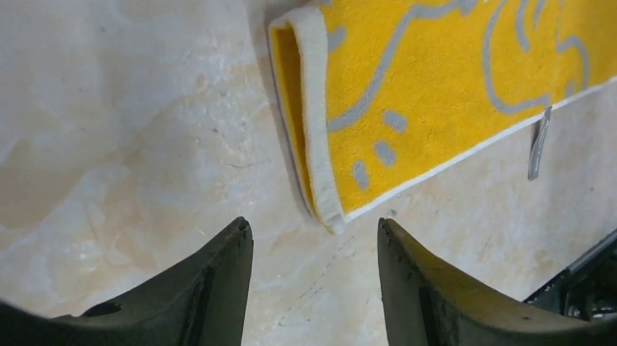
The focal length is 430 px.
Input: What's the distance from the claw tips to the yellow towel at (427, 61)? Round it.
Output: approx 0.15 metres
